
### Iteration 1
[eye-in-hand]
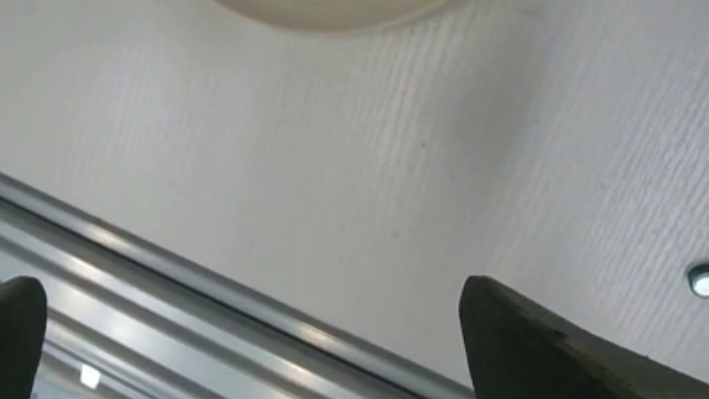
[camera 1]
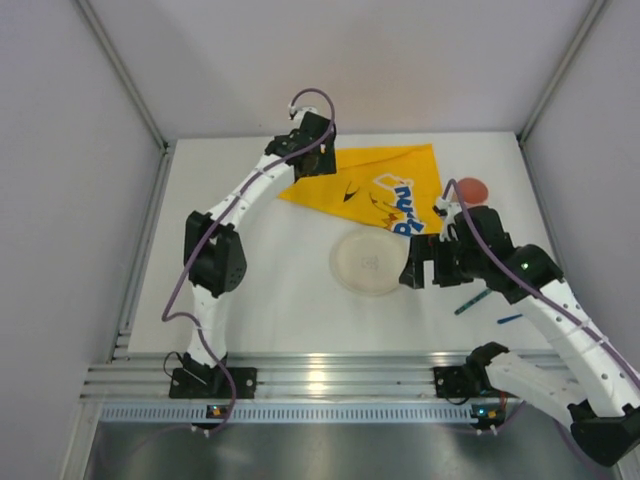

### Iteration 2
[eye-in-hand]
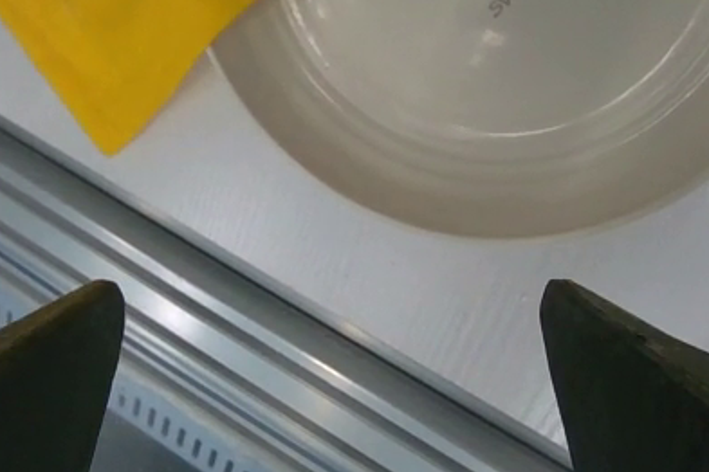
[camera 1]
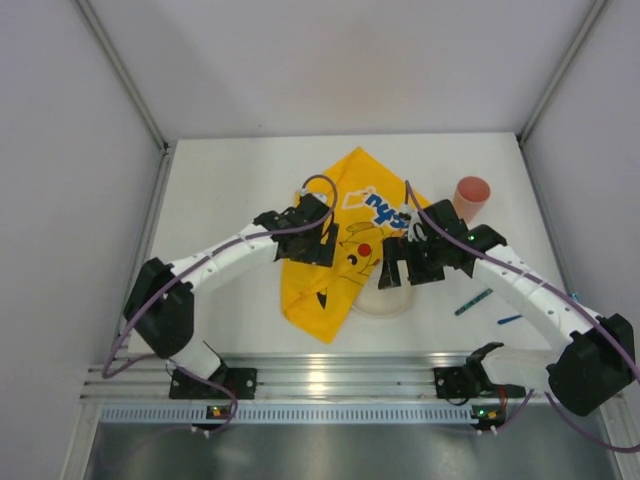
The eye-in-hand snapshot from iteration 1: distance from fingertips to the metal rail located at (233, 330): 9.5 inches
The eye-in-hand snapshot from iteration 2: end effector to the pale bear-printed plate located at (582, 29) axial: 3.9 inches
